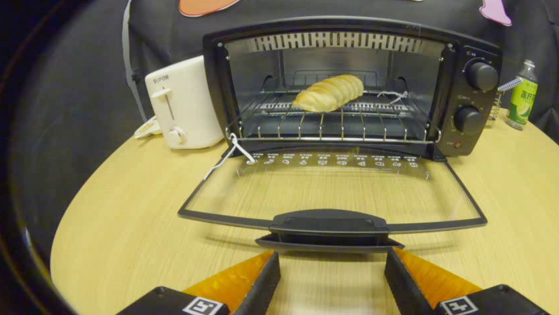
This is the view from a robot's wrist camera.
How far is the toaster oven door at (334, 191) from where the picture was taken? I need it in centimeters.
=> ~21.5 centimeters
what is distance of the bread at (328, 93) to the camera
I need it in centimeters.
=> ~23.2 centimeters
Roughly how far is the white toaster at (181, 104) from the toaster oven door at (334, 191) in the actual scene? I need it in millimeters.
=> ~251 millimeters
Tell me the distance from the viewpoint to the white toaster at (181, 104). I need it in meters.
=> ~0.290 meters
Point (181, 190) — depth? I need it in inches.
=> ~10.4 inches
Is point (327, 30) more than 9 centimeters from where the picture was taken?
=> yes
